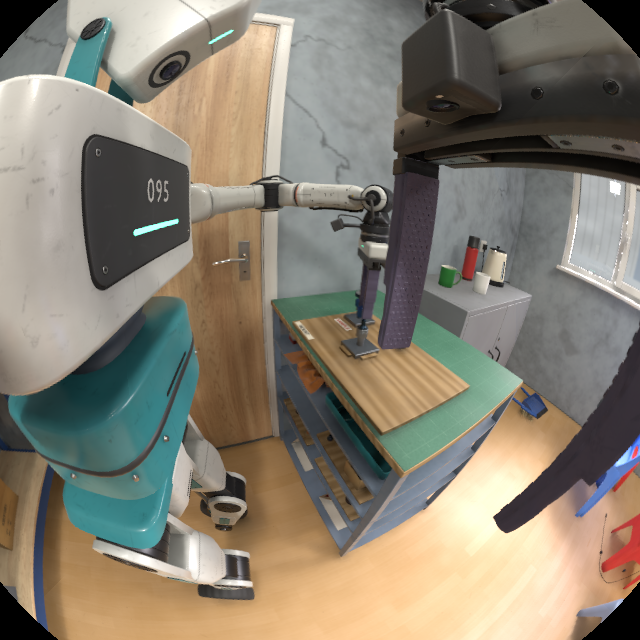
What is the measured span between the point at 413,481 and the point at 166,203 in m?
0.656

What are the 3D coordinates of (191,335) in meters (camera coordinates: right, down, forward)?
(-0.186, 0.022, 0.328)

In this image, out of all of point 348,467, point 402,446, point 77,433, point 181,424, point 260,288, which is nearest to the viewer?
point 77,433

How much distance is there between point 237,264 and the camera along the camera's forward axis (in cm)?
85.5

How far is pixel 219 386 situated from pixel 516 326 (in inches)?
67.92

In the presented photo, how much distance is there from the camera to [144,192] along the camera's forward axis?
5.63 inches

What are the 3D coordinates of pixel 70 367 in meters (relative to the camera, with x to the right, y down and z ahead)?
(-0.133, 0.025, 0.084)

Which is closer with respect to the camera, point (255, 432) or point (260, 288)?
point (260, 288)

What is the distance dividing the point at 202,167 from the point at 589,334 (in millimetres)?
2670

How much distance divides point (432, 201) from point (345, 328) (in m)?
0.620

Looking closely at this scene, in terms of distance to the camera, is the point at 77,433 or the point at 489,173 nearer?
the point at 77,433

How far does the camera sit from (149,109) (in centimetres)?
46.4

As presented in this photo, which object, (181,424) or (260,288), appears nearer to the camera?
(181,424)

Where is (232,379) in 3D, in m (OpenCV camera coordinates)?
(-0.393, 0.268, 1.052)

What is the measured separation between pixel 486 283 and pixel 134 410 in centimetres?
133.0

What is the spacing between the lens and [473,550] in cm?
64.1

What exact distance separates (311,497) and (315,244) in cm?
111.3

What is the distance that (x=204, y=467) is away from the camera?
1.588 ft

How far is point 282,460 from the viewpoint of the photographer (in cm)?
118.1

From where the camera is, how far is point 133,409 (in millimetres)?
152

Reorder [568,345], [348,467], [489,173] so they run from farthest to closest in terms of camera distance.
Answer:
[568,345] > [489,173] > [348,467]

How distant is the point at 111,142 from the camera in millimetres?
85

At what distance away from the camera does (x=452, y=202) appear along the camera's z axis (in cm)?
116.4
